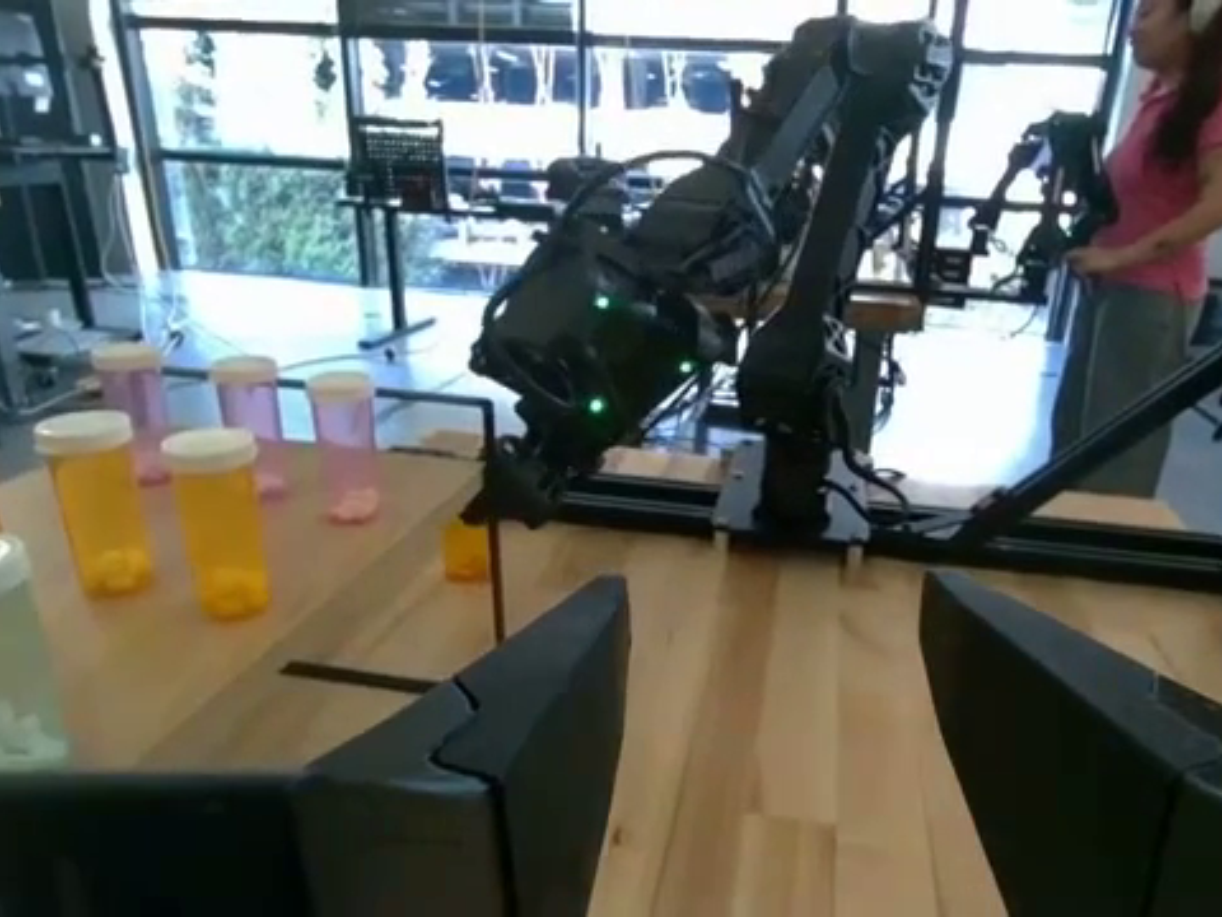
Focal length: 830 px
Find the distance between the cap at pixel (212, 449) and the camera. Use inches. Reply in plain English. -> The range from the camera to the cap at pixel (212, 449) is 10.1 inches.
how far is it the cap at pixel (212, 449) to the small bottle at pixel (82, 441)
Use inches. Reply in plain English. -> The cap at pixel (212, 449) and the small bottle at pixel (82, 441) sit about 1.9 inches from each other.
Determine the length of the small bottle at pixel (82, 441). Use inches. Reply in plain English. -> In real life, the small bottle at pixel (82, 441) is about 2.5 inches long.
